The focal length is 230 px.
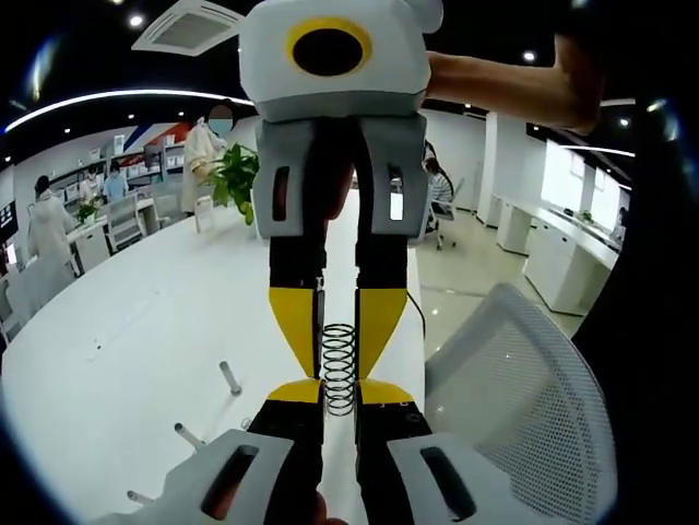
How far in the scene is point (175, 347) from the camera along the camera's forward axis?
305 mm

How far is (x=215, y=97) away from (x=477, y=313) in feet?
18.907

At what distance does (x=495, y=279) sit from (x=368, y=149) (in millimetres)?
2680

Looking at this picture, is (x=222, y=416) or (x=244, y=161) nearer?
(x=222, y=416)

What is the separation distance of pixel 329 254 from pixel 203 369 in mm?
452

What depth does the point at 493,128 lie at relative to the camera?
3.388 m

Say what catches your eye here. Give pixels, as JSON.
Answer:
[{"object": "small steel spring", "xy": [340, 366]}]

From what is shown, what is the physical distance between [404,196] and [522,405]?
9.90 inches

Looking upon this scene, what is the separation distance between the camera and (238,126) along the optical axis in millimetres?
4902

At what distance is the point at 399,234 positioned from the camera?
0.312 feet

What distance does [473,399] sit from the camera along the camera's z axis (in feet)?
0.740

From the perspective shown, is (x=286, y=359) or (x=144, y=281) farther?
(x=144, y=281)

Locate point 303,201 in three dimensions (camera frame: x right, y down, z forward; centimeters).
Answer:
(-1.8, -3.2, 9.7)

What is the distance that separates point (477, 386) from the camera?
22.9 centimetres

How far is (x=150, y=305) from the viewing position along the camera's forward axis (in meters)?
0.391

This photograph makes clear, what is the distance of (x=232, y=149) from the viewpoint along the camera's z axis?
2.165 feet

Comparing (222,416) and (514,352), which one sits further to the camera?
(222,416)

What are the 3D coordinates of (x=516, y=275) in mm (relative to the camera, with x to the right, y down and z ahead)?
(2148, 20, 2300)
